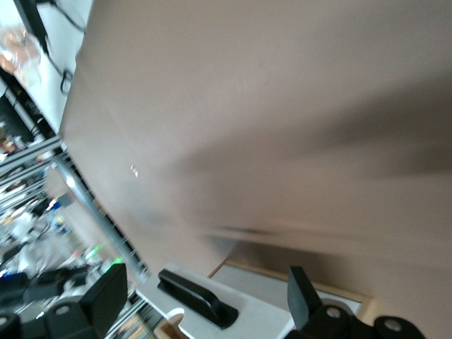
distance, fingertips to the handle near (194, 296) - 9.9 inches
